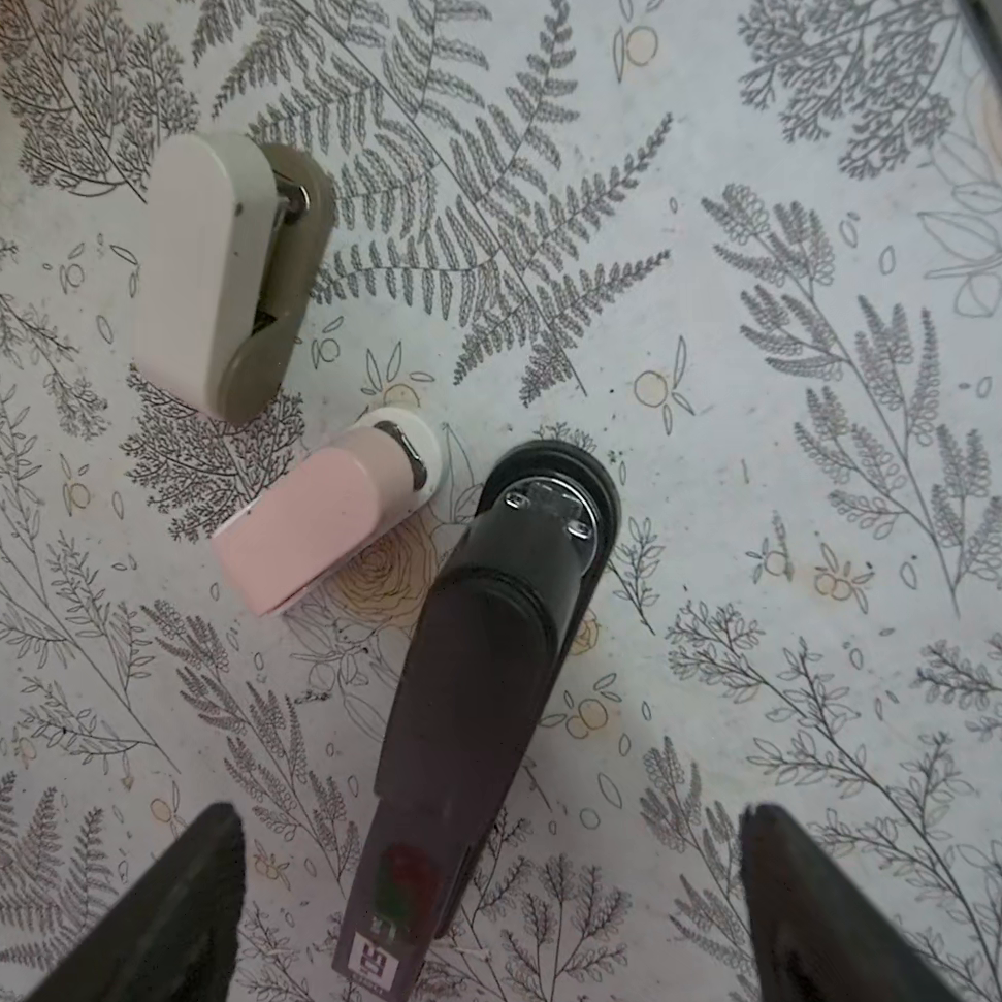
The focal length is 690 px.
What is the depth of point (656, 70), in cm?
15.8
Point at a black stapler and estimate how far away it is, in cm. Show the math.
Position in the image: (479, 650)
Edges: (397, 687), (529, 744)
Size in the image = √((529 - 397)² + (744 - 687)²) = 144 px
Actual size ≈ 2.8 cm
Distance = focal length × actual size / size in the image = 690 × 2.8 / 144 = 13.4 cm
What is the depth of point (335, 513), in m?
0.157
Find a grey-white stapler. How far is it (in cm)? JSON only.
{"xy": [222, 264], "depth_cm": 15.2}
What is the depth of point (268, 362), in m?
0.185
